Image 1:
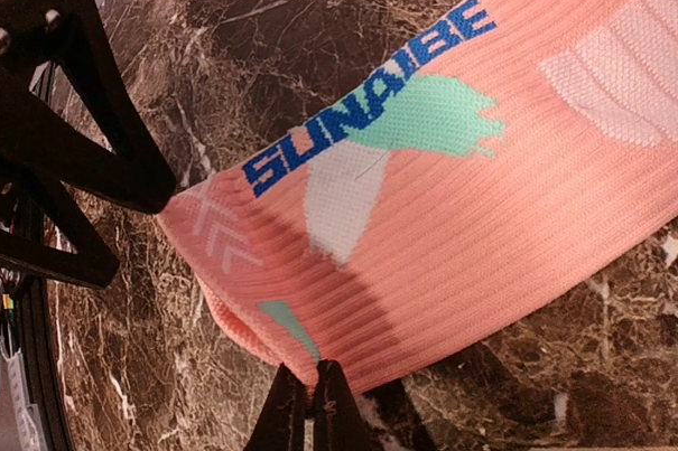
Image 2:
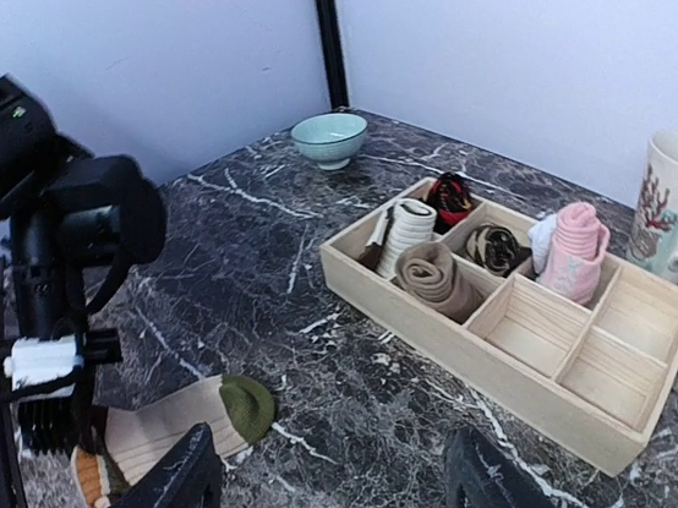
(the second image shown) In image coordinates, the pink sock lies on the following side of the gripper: right.
